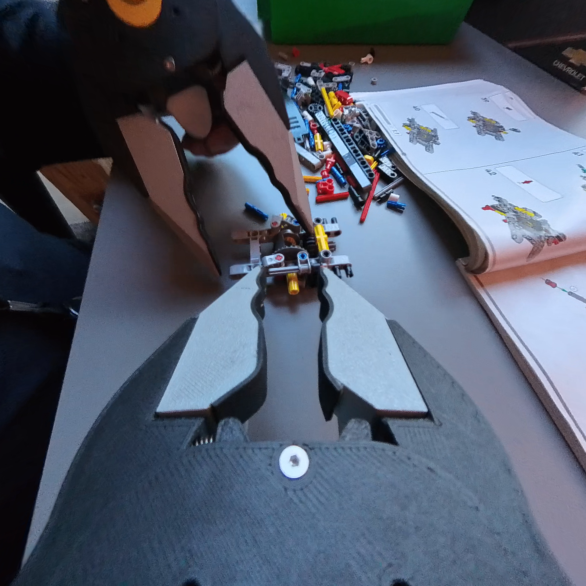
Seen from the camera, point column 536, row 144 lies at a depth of 24.8 cm.
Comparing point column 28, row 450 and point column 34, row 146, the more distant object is point column 34, row 146.
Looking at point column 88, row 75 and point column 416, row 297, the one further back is point column 416, row 297.
